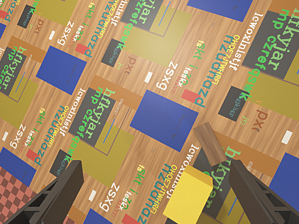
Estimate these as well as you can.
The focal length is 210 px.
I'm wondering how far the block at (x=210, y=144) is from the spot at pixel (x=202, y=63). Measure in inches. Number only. 4.0
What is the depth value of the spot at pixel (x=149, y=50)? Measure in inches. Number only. 11.0
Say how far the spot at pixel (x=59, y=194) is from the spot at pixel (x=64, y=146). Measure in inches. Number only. 9.2
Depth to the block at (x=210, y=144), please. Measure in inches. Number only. 9.2
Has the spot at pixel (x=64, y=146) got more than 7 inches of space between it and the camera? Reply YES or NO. YES
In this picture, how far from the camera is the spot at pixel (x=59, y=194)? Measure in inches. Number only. 3.4
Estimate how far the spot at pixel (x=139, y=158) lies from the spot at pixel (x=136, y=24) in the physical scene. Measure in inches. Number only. 7.2
